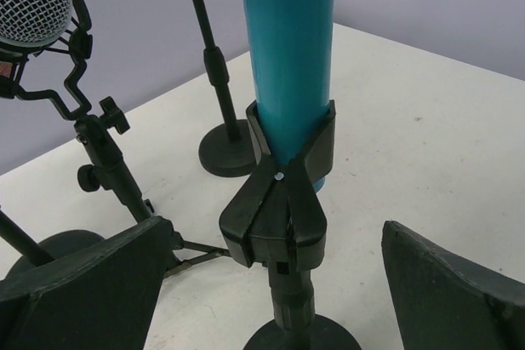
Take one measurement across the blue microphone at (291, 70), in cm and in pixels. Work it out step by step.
Actual size ~ 3.0 cm
Edges: (253, 70), (329, 70)
Size in pixels = 329 - 253 = 76 px
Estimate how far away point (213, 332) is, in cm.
34.1
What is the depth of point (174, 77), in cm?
67.1
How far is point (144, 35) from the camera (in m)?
0.600
